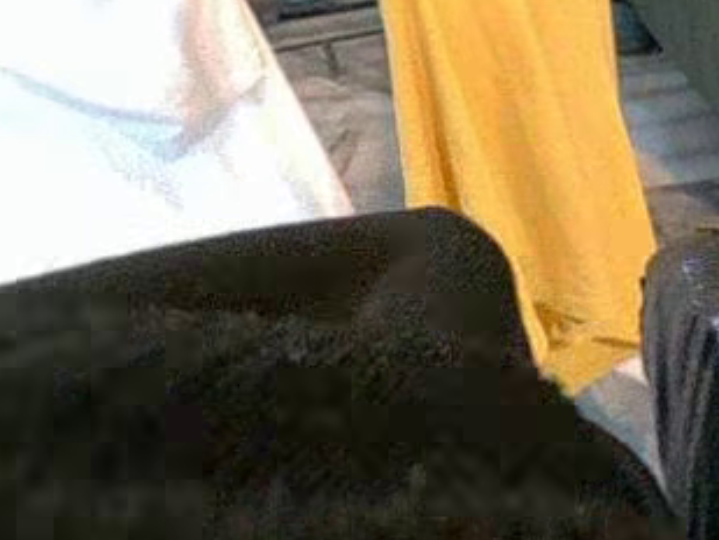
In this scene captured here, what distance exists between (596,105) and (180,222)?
365 mm

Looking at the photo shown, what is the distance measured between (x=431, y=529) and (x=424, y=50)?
52.5cm

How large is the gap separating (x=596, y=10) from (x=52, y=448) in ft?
2.237

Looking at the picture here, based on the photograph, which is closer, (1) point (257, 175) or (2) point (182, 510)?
(2) point (182, 510)

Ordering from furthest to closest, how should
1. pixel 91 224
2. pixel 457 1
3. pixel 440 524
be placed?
pixel 91 224
pixel 457 1
pixel 440 524

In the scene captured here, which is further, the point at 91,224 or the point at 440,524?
the point at 91,224

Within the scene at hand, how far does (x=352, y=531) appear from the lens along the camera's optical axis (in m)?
0.070

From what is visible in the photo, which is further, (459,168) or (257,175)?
(257,175)

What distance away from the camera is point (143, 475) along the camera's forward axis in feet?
0.242

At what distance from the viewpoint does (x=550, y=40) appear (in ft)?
2.106

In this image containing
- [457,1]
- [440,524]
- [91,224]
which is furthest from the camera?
[91,224]

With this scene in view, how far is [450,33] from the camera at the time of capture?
22.76 inches

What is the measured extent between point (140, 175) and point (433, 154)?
0.286 meters

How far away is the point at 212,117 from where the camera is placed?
828 millimetres

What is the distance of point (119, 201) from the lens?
31.05 inches

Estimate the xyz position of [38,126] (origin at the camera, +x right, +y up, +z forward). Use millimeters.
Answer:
(-232, 106, 733)

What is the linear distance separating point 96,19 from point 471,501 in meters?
0.729

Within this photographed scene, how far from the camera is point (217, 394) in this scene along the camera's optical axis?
8.1 cm

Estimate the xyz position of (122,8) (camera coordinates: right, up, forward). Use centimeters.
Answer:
(-17.9, 20.1, 75.2)

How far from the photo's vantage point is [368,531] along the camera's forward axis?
0.070 meters

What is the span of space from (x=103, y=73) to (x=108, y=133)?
47 millimetres

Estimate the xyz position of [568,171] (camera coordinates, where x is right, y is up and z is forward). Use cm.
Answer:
(15.4, 7.3, 68.0)

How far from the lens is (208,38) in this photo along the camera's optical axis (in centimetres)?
80.6
